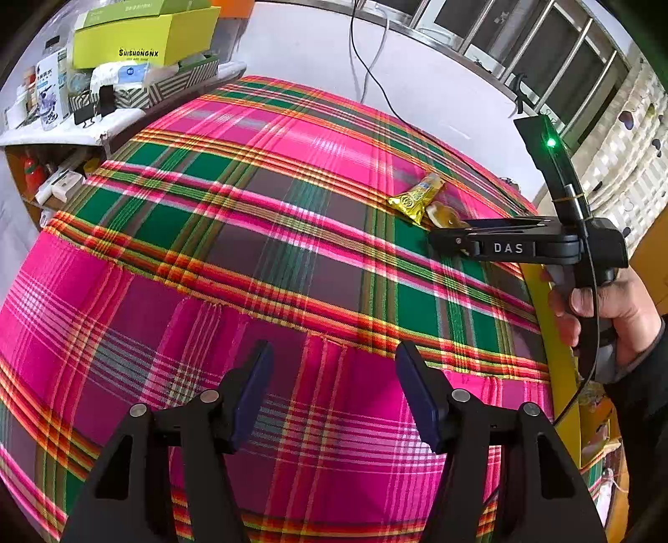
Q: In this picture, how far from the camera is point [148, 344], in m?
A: approx. 0.109 meters
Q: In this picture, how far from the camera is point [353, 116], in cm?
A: approx. 36.1 centimeters
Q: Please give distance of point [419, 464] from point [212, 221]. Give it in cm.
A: approx. 20.8 centimeters
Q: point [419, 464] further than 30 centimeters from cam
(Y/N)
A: N
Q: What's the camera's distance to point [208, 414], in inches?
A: approx. 2.6 inches
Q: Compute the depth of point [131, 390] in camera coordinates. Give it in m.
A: approx. 0.093 meters
